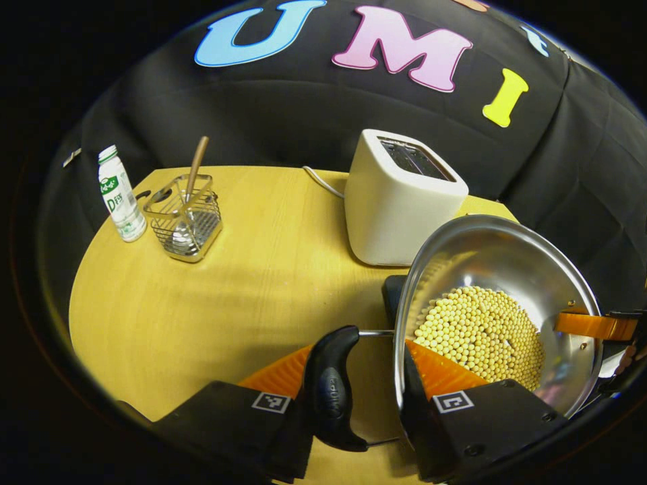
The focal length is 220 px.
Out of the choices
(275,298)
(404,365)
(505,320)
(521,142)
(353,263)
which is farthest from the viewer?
(521,142)

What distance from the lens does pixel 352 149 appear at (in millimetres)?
576

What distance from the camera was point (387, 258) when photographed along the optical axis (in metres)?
0.294

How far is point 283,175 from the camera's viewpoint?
1.580 feet

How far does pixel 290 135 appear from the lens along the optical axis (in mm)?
530

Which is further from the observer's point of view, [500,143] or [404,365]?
[500,143]

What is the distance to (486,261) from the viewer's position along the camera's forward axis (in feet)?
0.616

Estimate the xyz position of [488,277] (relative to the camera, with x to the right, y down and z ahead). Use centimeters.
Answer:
(18.3, 4.6, 19.1)

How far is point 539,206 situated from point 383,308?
96.6 cm

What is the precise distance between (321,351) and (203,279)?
0.758 ft

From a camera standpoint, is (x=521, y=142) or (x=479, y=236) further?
(x=521, y=142)

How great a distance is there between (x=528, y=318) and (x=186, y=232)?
0.454m

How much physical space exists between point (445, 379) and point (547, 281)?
0.768 ft

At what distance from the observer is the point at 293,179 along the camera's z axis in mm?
474

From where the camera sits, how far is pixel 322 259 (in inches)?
12.69

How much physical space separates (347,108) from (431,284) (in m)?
0.542

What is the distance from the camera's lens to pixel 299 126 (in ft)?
1.683

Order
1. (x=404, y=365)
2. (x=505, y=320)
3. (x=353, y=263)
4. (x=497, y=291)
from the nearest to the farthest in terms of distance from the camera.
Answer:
(x=404, y=365)
(x=505, y=320)
(x=497, y=291)
(x=353, y=263)

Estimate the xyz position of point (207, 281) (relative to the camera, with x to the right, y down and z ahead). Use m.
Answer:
(-0.162, 0.058, 0.265)

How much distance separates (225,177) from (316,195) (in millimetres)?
230

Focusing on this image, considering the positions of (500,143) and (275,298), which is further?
(500,143)

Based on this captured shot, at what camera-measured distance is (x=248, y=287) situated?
0.890 feet

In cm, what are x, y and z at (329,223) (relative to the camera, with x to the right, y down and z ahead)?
(0.9, -3.7, 38.2)
